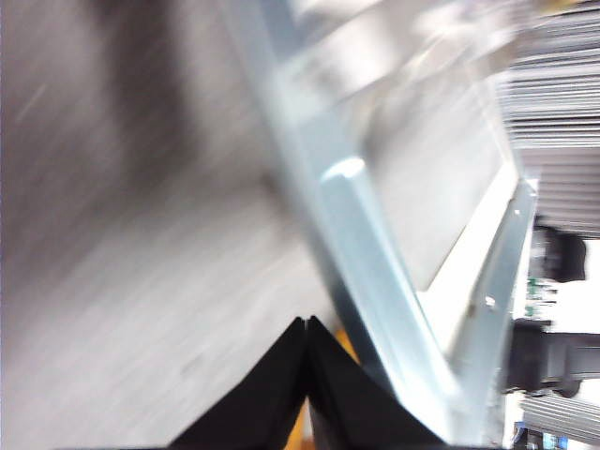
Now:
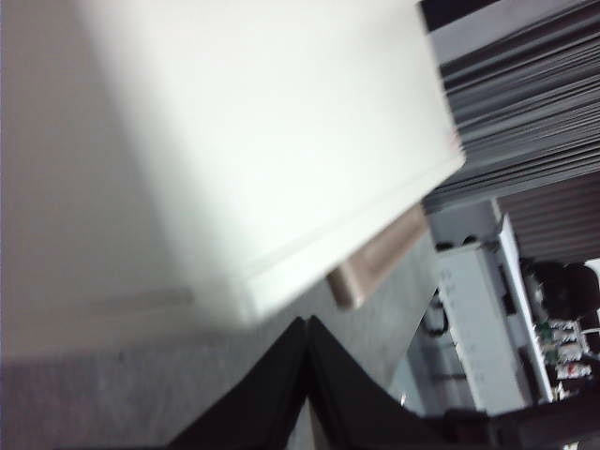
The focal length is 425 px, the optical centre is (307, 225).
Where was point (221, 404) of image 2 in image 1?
on the gripper
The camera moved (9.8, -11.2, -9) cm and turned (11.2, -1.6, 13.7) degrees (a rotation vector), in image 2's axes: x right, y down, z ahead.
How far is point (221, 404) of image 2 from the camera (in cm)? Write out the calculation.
In image 1: it moves with the camera, so can't triangulate
Depth ≈ 7.9 cm
